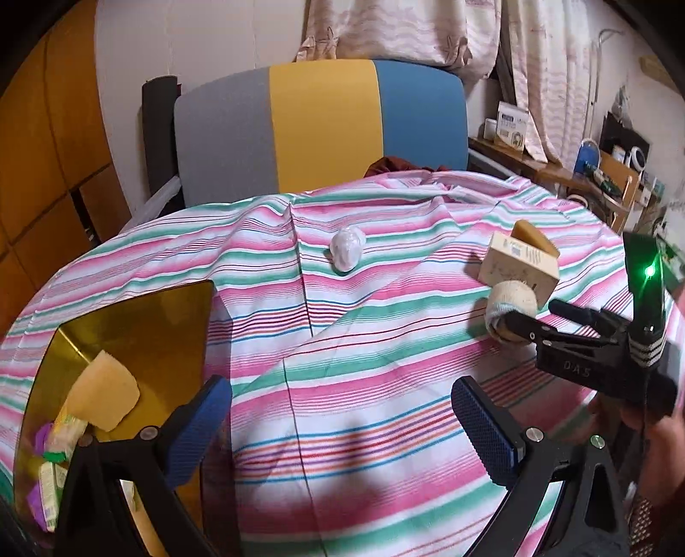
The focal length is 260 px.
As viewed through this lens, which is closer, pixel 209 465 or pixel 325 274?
pixel 209 465

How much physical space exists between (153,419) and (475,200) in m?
0.618

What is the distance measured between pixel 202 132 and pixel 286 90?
32.6cm

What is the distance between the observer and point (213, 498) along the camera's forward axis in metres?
0.103

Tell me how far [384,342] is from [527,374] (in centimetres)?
14.2

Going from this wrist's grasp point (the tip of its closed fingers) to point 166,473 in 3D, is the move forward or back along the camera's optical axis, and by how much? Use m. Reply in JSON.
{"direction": "back", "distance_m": 0.080}

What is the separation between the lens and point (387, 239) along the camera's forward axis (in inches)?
13.69

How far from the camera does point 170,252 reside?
1.171 feet

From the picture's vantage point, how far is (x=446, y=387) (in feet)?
0.625

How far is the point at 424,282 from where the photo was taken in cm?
26.7

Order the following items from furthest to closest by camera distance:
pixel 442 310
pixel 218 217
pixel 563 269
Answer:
pixel 218 217, pixel 563 269, pixel 442 310

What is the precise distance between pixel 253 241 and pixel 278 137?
0.629 m

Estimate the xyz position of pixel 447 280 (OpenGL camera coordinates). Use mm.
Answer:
(119, 21, -275)

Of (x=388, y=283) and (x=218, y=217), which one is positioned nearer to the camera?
(x=388, y=283)

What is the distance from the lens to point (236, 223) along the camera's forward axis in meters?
0.383

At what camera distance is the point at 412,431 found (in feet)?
0.558

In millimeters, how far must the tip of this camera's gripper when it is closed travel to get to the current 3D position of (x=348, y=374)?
74

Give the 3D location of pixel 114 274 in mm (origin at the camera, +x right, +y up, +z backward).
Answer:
(-398, 45, -335)

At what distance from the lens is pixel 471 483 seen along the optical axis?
0.133m

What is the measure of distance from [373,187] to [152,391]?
0.429m

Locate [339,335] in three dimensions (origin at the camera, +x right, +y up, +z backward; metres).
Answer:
(-0.001, -0.030, -0.221)

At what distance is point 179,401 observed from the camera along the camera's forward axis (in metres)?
0.190

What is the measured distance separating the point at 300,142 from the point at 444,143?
0.538 metres

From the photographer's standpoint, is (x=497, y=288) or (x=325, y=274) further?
(x=325, y=274)

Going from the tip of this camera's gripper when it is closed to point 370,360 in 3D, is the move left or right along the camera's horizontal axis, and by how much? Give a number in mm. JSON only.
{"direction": "right", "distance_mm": 25}

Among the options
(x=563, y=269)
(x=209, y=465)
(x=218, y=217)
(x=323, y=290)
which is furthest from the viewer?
(x=218, y=217)

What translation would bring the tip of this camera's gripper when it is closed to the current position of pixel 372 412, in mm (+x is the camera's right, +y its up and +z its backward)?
(24, -49, -52)
